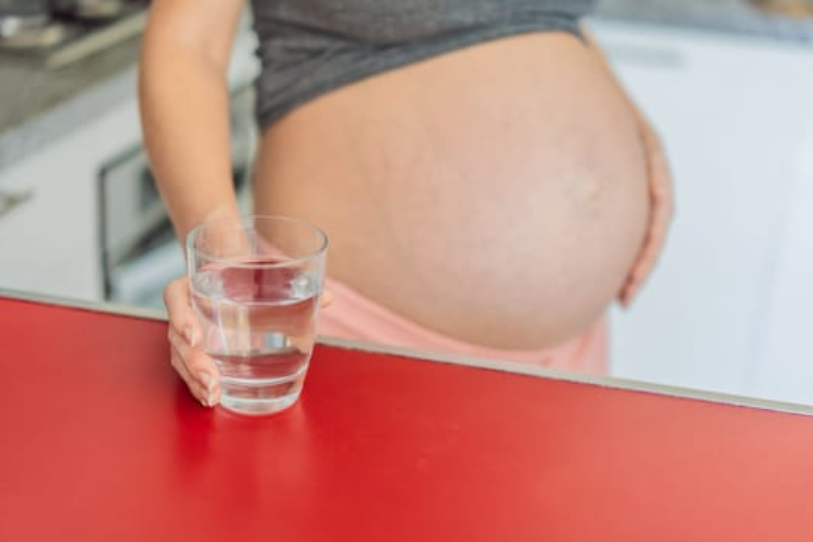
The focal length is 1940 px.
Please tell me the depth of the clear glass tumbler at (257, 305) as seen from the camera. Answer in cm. Its depth is about 101.8 cm.
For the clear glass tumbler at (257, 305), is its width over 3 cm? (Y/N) Y
